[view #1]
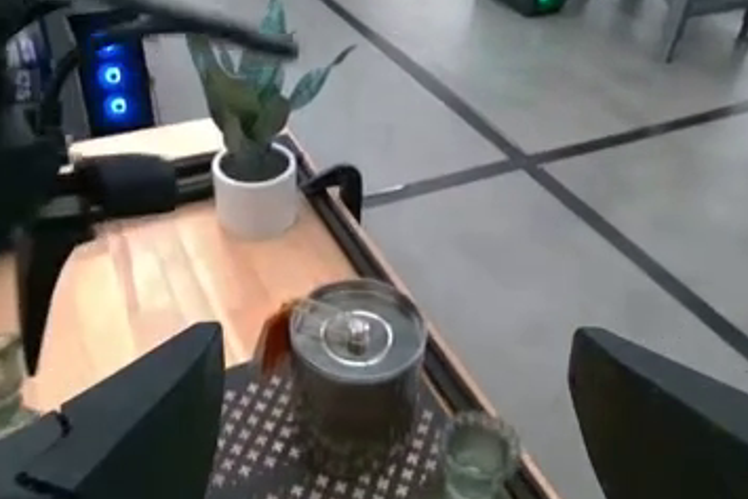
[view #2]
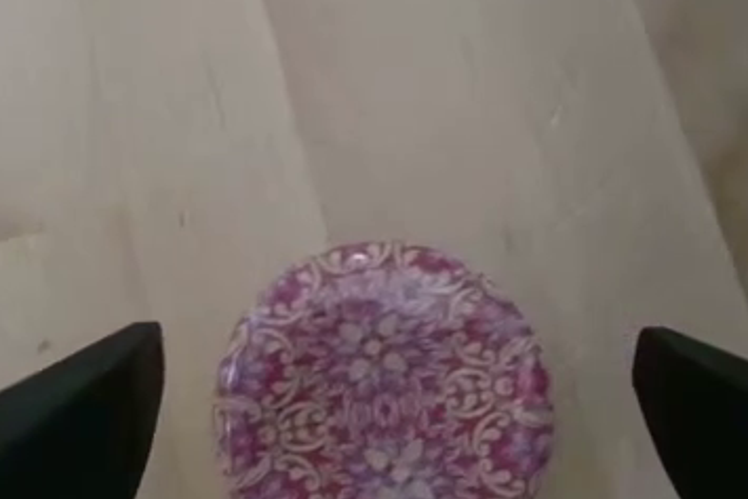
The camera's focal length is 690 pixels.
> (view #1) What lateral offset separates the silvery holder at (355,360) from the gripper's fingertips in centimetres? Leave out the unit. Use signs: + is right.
-0.3
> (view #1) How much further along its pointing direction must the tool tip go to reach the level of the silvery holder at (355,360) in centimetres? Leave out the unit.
22.1
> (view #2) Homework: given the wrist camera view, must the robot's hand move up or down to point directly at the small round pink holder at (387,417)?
down
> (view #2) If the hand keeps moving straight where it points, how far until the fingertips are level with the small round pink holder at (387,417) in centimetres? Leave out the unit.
0.8
